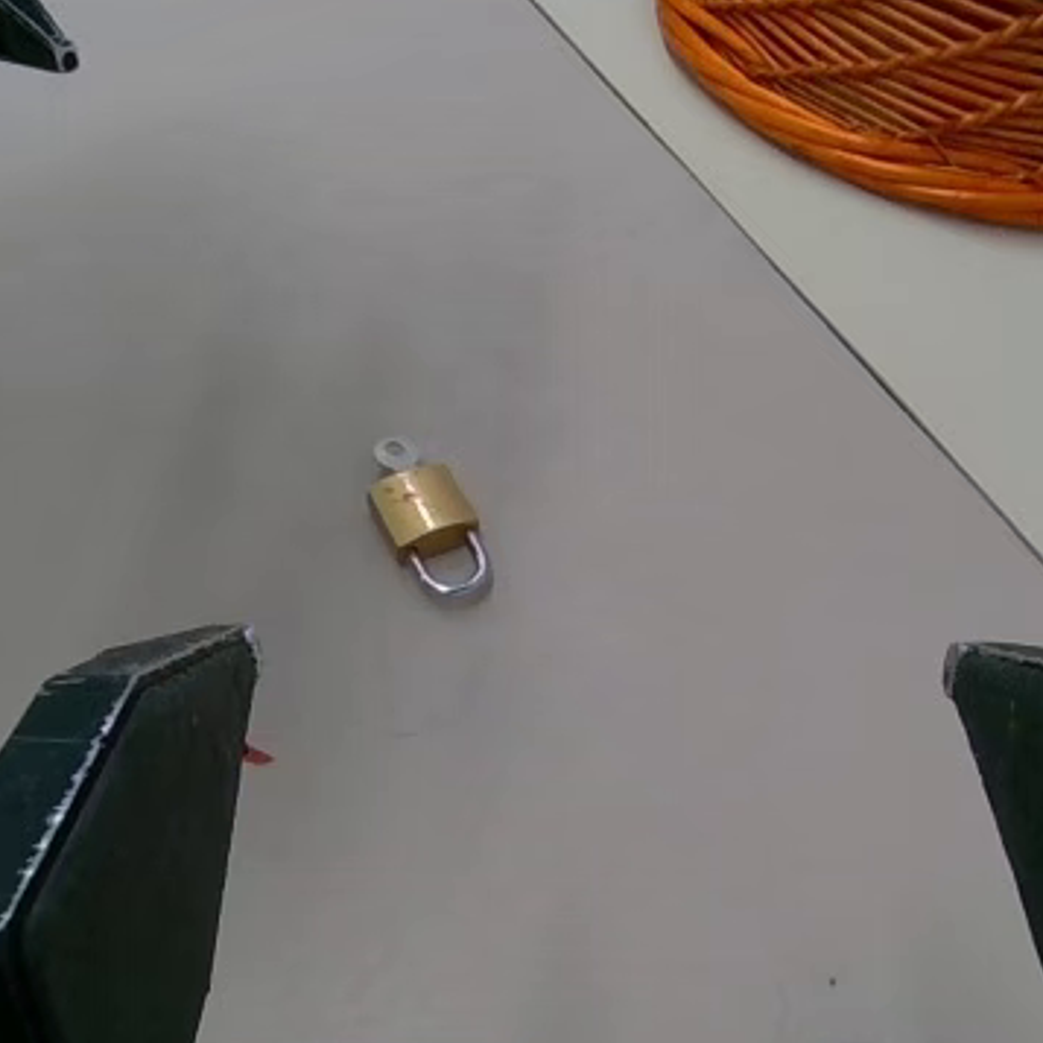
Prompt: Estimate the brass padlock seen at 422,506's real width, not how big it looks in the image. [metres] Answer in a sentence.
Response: The brass padlock seen at 422,506 is approximately 0.022 m in width.

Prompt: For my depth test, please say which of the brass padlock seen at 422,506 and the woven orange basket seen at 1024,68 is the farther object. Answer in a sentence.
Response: Seen from the camera, of the brass padlock seen at 422,506 and the woven orange basket seen at 1024,68 the further one is the woven orange basket.

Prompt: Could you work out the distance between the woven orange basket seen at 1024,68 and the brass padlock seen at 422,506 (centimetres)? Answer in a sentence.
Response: In the real scene, the woven orange basket seen at 1024,68 and the brass padlock seen at 422,506 are separated by 26.8 cm, point to point.

